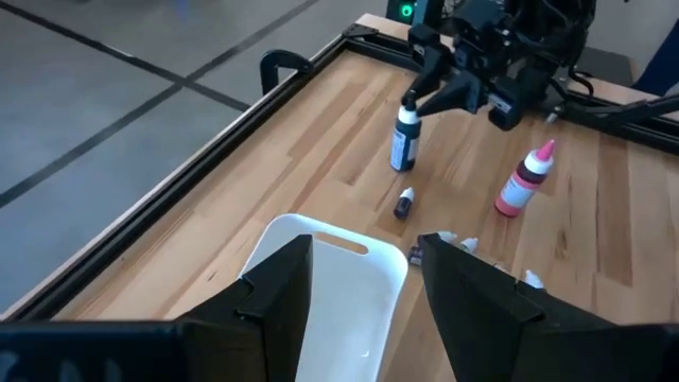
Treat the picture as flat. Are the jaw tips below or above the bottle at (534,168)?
In the picture, the jaw tips are below the bottle at (534,168).

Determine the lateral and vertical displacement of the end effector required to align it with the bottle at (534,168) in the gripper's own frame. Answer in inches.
Go 8.5 inches to the right and 2.1 inches down.

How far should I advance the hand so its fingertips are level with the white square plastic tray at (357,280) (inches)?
Estimated 9.2 inches.

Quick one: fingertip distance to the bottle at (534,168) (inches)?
That's about 14.5 inches.

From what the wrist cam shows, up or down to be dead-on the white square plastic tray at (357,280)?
Go down.

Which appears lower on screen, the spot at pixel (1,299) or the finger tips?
The spot at pixel (1,299) is lower in the picture.

